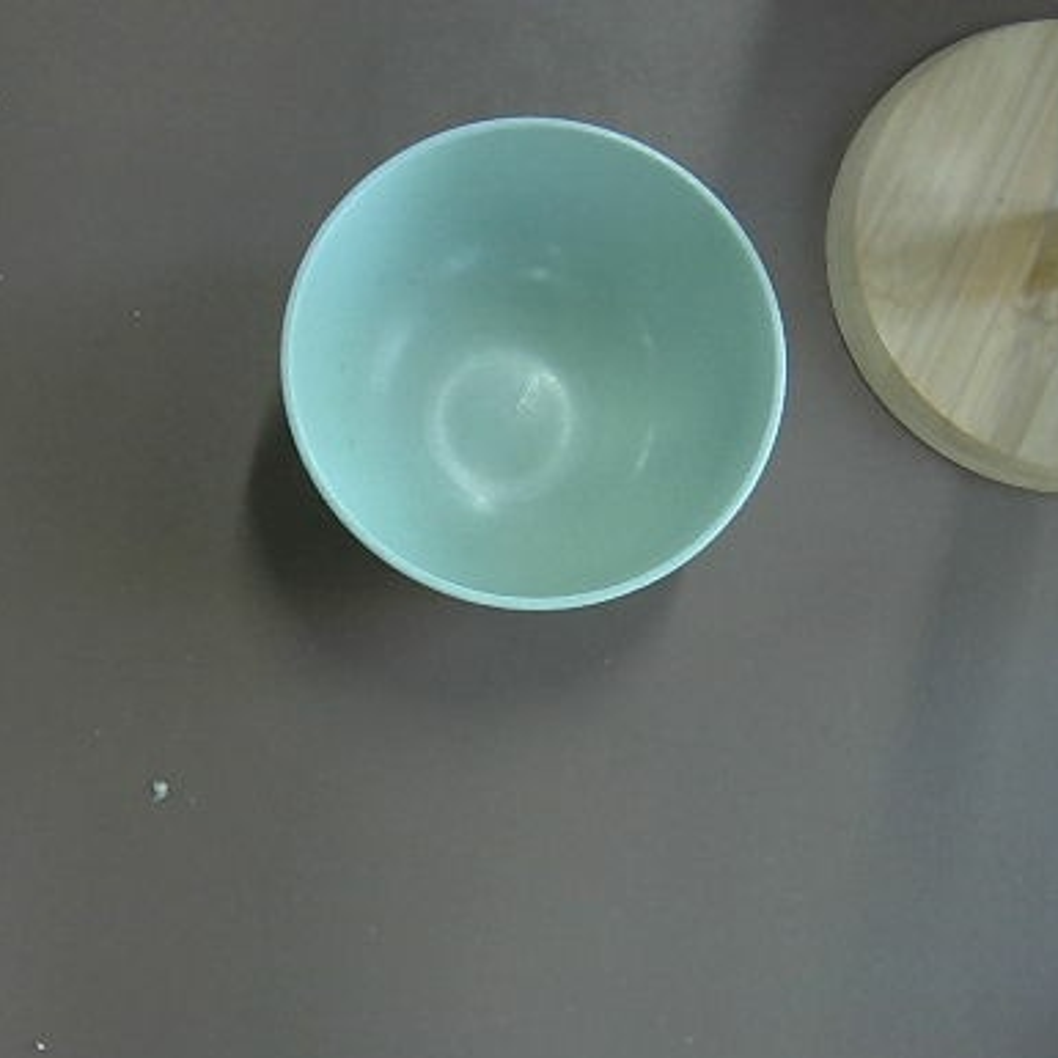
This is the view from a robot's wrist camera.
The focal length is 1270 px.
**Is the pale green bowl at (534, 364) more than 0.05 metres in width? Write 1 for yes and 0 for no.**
1

